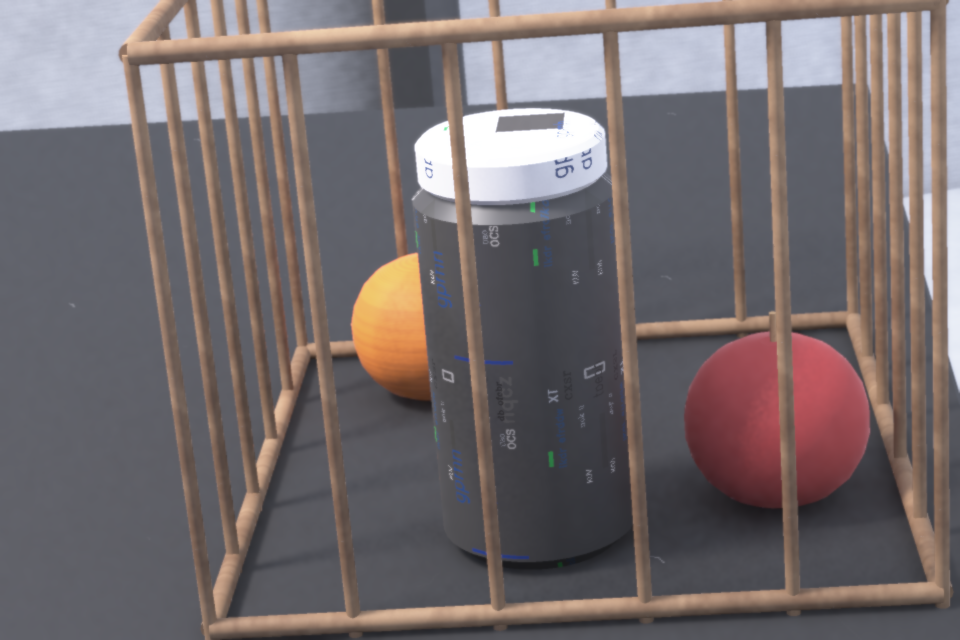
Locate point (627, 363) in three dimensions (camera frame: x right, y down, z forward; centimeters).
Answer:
(4.4, 1.3, 64.9)

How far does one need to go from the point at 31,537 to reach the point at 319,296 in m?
0.19

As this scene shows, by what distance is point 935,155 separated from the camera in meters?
0.62

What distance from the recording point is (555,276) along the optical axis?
0.68 m

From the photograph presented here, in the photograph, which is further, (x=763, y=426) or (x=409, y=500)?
(x=409, y=500)

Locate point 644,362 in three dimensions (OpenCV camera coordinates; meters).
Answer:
(0.067, 0.017, 0.884)

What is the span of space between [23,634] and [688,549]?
8.72 inches

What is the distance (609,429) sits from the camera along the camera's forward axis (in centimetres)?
70.8

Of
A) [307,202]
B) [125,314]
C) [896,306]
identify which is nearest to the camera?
[307,202]

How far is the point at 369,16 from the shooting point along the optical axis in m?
3.65

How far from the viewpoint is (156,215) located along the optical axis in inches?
25.18

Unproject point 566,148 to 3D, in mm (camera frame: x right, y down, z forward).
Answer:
(27, -53, 674)

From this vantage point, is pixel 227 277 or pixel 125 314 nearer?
pixel 227 277

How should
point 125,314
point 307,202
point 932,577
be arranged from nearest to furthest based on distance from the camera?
point 307,202 < point 932,577 < point 125,314

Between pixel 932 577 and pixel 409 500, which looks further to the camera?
pixel 409 500

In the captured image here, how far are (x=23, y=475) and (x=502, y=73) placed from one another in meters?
0.25

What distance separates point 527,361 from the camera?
0.69 m

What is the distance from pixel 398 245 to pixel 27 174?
40.5 centimetres

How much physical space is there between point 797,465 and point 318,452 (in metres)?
0.20

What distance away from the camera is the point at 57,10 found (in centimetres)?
349.8

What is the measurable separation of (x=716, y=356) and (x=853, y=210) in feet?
0.55

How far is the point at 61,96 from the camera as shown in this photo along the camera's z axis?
3.54m

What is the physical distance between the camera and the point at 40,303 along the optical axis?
1.02 meters
